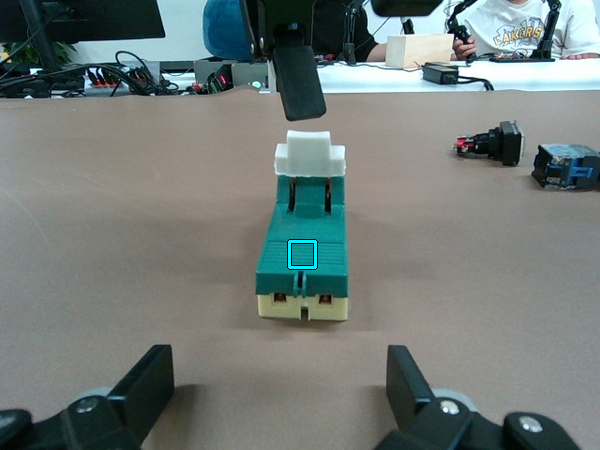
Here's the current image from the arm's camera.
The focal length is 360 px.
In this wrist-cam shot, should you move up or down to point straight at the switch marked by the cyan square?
up
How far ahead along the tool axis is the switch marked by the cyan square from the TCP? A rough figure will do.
0.02 metres
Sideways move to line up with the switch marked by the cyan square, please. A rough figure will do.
0.01 metres right
